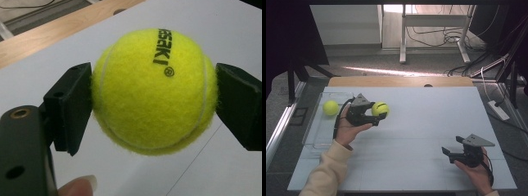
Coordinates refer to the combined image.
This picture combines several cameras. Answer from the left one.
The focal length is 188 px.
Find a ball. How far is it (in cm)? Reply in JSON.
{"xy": [154, 90], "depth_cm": 8.6}
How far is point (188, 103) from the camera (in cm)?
8.8
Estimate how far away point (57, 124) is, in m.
0.08
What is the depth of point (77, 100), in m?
0.09
